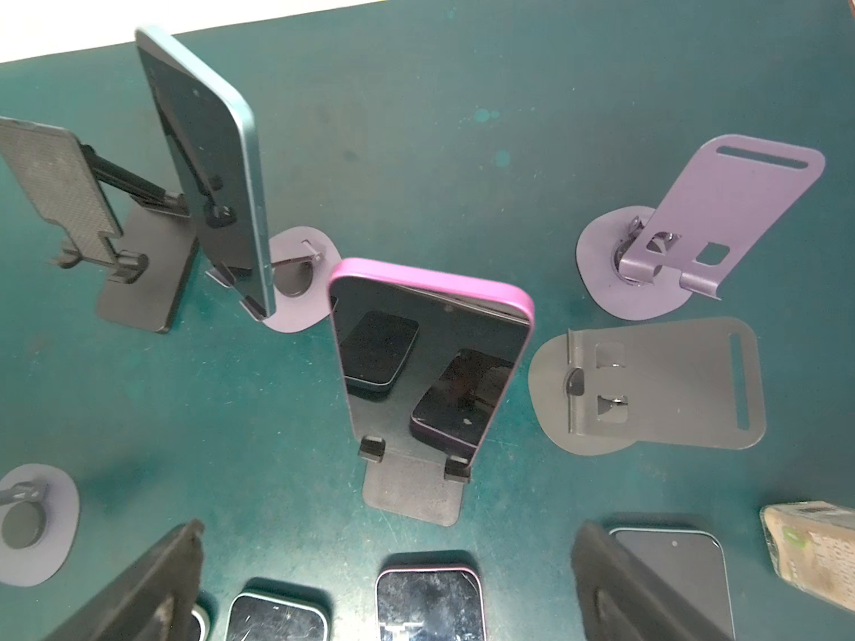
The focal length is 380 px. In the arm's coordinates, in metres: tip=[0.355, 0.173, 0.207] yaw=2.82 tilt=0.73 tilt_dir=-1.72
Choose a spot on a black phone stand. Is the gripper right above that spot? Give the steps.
Black phone stand: at (412, 497)
Spot straight below the gripper: (420, 470)
Gap right in the picture: about -0.006 m
Gap up in the picture: about -0.018 m
Picture right, in the arm's axes = (cos(yaw), sin(yaw)) = (cos(2.82), sin(2.82)) = (-0.949, 0.316)
Picture up, in the arm's axes = (-sin(yaw), cos(yaw)) = (-0.316, -0.949)
Move = gap right * picture right + gap up * picture up = -0.006 * (-0.949, 0.316) + (-0.018) * (-0.316, -0.949) = (0.011, 0.015) m
Goal = tip + move = (0.355, 0.173) + (0.011, 0.015) = (0.366, 0.188) m
Length of the move = sqrt(0.011^2 + 0.015^2) = 0.019 m
Lined up (within 0.02 m)? 0.019 < 0.02, so yes
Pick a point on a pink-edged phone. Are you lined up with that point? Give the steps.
Pink-edged phone: at (430, 365)
Spot straight below the gripper: (420, 470)
Gap right in the picture: about 0.012 m
Gap up in the picture: about 0.048 m
Picture right, in the arm's axes = (cos(yaw), sin(yaw)) = (cos(2.82), sin(2.82)) = (-0.949, 0.316)
Picture up, in the arm's axes = (-sin(yaw), cos(yaw)) = (-0.316, -0.949)
Move = gap right * picture right + gap up * picture up = 0.012 * (-0.949, 0.316) + 0.048 * (-0.316, -0.949) = (-0.027, -0.042) m
Goal = tip + move = (0.355, 0.173) + (-0.027, -0.042) = (0.328, 0.131) m
Length of the move = sqrt((-0.027)^2 + (-0.042)^2) = 0.050 m
Lined up (within 0.02 m)? 0.050 >= 0.02, so no
